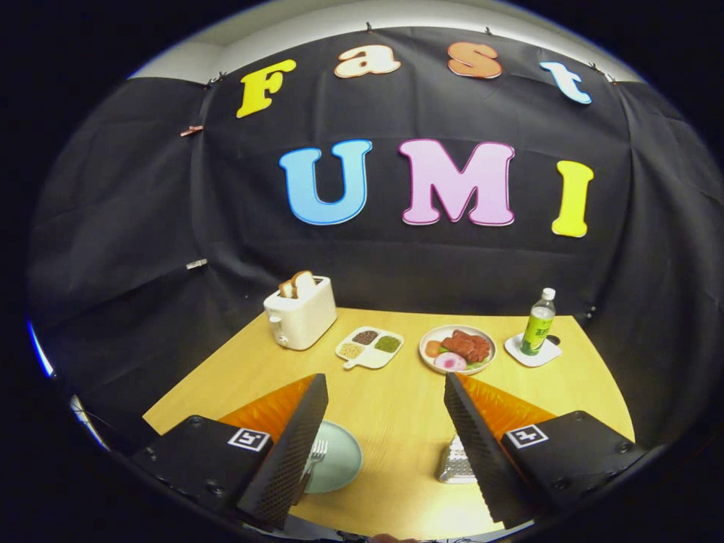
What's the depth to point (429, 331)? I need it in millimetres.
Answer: About 725 mm
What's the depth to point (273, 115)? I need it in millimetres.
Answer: About 717 mm
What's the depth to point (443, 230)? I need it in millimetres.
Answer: About 740 mm
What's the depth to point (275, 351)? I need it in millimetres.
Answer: About 676 mm
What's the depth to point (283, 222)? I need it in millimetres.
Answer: About 873 mm
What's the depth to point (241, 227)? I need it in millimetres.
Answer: About 928 mm
